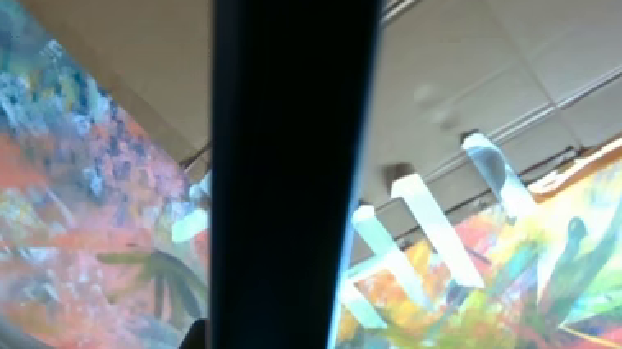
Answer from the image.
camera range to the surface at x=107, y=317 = 1.30 meters
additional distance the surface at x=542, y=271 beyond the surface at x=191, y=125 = 0.31 meters
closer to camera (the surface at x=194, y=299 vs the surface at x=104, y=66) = The surface at x=104, y=66
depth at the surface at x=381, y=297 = 1.28 meters
